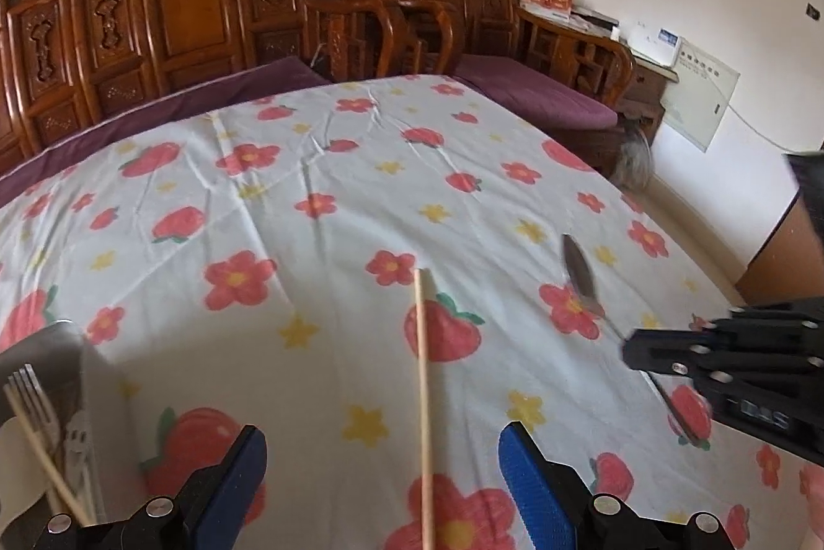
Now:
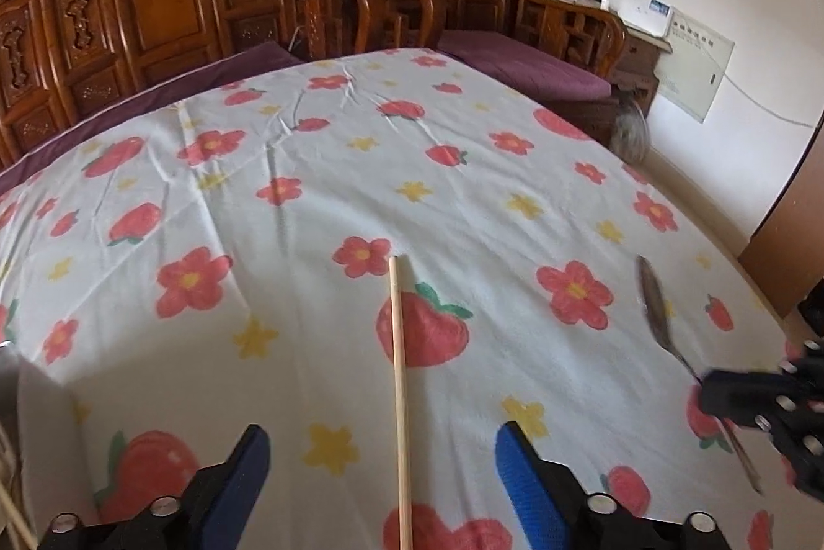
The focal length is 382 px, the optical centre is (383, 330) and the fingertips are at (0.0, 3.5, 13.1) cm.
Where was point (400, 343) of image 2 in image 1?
[423, 342]
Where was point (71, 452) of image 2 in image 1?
[118, 425]
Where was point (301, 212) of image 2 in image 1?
[336, 226]
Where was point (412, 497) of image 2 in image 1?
[433, 468]
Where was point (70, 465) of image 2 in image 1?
[115, 438]
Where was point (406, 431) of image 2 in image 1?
[428, 413]
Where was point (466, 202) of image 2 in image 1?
[480, 225]
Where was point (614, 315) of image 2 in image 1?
[605, 327]
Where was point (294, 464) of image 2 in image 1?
[334, 438]
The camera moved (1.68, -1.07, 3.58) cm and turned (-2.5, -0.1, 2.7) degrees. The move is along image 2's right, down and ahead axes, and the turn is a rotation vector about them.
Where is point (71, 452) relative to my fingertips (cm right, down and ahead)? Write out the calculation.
In image 1: (118, 425)
Lens distortion: too large to triangulate
Estimated depth ≈ 14.0 cm
Right of the camera ≈ -16.1 cm
Down from the camera ≈ 6.3 cm
Offset = (right, down, depth) - fingertips = (-16.1, 6.3, 14.0) - (0.0, 3.5, 13.1) = (-16.1, 2.8, 0.9) cm
Would closing now pinch that exact spot? no
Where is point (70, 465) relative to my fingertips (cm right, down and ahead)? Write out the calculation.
In image 1: (115, 438)
Lens distortion: too large to triangulate
Estimated depth ≈ 13.3 cm
Right of the camera ≈ -15.6 cm
Down from the camera ≈ 6.7 cm
Offset = (right, down, depth) - fingertips = (-15.6, 6.7, 13.3) - (0.0, 3.5, 13.1) = (-15.6, 3.2, 0.2) cm
Would closing now pinch that exact spot? no
